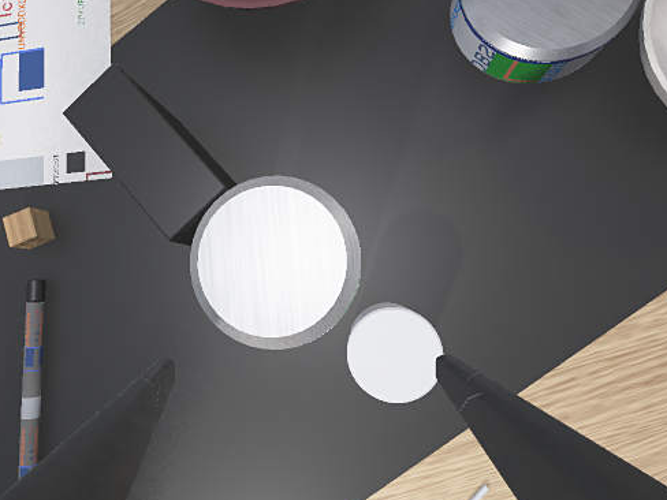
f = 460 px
How far does the pen at column 32, row 376 lie from the point of view of this shot? Measure in centimeters. Just the number.
26.4
How far does the cylinder at column 392, row 353 lie from the point of view of this shot? Measure in centimeters. Just the number.
21.3
How far does the box at column 149, row 153 lie from the point of view of this shot? Measure in centimeters. Just the number.
19.6
How far does the block at column 28, row 228 lie from the point of view of this shot? Measure in centimeters. Just the number.
26.0
